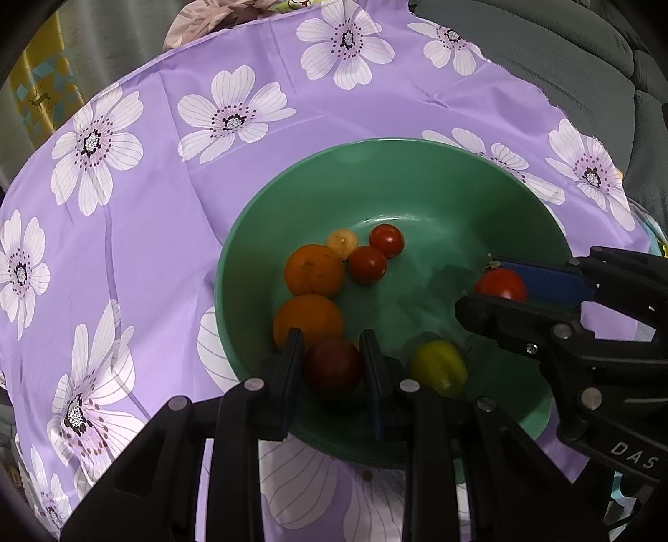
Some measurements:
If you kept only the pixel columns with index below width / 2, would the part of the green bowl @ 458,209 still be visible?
no

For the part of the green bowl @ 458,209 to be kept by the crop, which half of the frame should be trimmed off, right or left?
left

